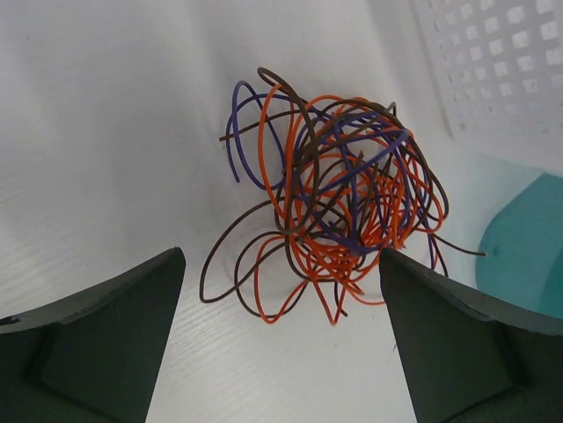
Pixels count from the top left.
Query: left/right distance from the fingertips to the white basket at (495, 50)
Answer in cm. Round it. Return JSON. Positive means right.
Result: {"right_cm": 10}
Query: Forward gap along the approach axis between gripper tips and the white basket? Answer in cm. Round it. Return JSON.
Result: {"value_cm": 8}
